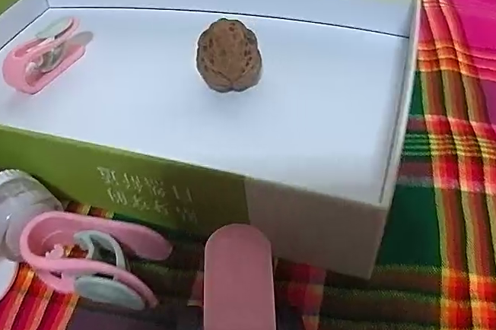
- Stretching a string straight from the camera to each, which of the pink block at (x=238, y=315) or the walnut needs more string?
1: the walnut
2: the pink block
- 1
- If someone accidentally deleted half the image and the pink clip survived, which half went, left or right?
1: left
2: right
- 2
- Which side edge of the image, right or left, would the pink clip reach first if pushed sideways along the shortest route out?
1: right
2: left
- 2
